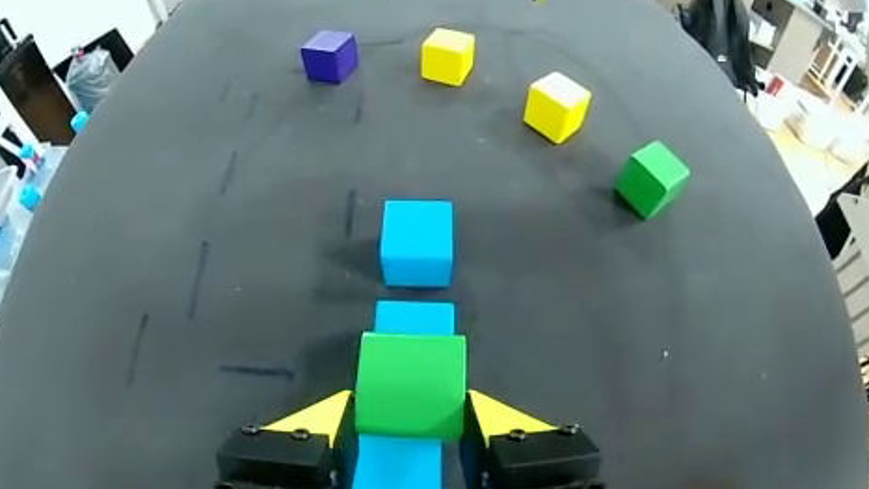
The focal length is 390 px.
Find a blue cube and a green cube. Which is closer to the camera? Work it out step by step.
Blue cube: at (417, 225), depth ~ 16.9 cm
Green cube: at (410, 393), depth ~ 9.9 cm
Depths: 9.9 < 16.9
Closer: green cube
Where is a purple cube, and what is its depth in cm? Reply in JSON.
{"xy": [330, 52], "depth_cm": 24.9}
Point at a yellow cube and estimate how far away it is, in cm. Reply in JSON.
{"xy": [559, 101], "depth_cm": 21.1}
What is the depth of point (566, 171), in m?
0.222
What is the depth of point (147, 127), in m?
0.268
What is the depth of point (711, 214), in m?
0.203
